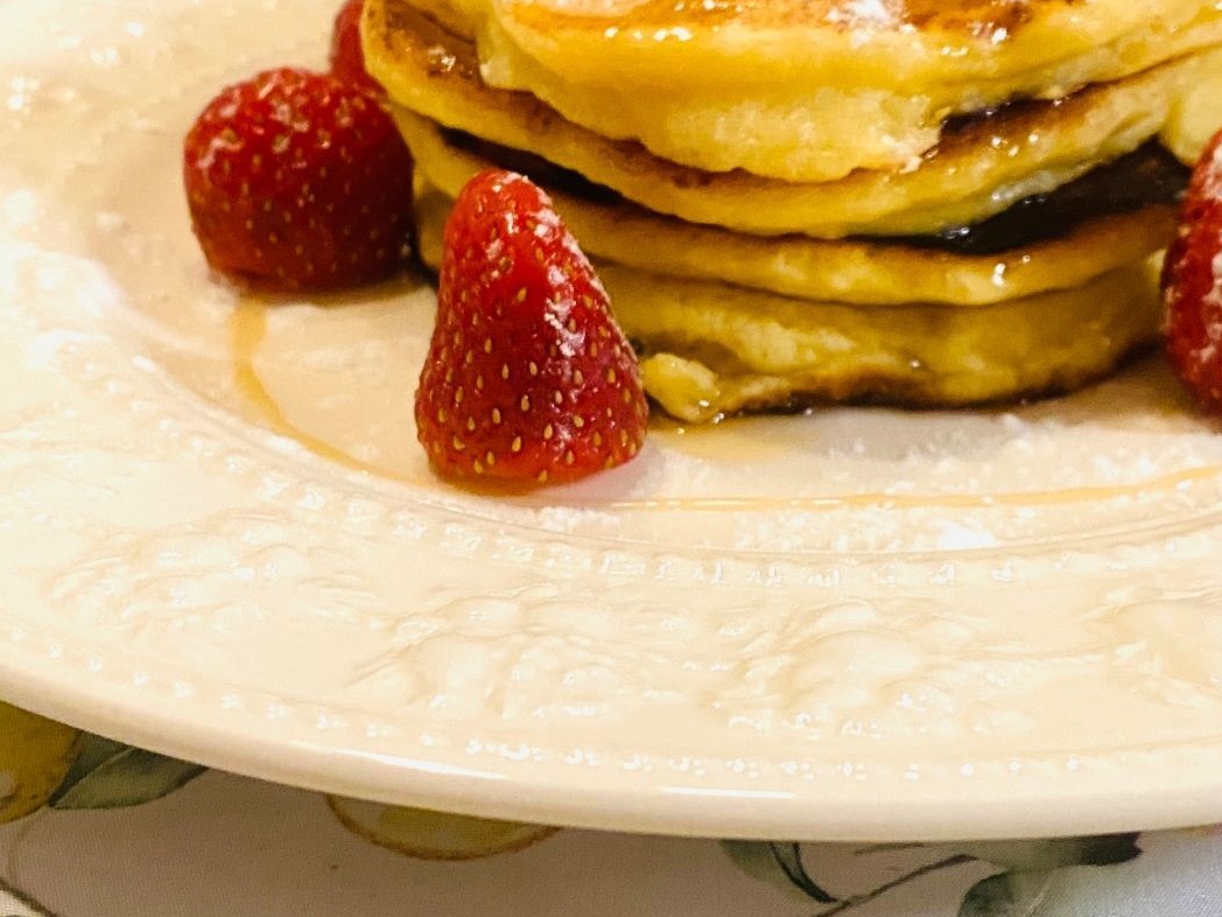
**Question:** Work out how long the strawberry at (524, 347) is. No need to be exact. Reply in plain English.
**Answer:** The estimated length of the strawberry at (524, 347) is 33 millimetres.

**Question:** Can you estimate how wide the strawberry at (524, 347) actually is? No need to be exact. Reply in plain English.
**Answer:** The physical width of the strawberry at (524, 347) comes out to 21 millimetres.

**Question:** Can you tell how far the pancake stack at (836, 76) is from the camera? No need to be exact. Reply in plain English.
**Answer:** From the lens, the pancake stack at (836, 76) is about 290 millimetres away.

